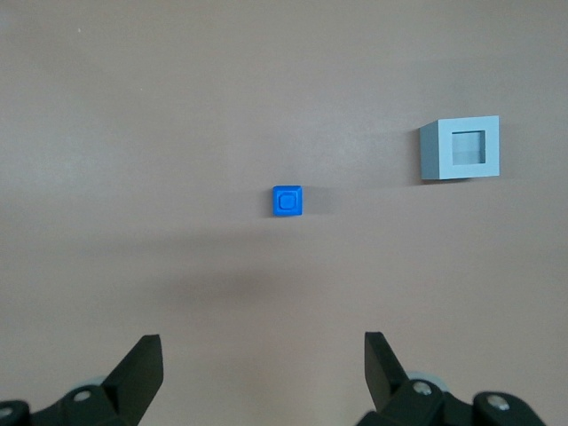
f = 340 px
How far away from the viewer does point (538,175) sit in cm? 59.2
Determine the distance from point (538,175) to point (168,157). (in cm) 65.2
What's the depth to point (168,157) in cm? 60.9
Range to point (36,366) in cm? 65.2
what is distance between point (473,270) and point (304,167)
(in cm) 35.5
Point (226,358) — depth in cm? 64.0
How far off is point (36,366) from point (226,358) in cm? 36.9
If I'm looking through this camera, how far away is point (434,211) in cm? 60.4
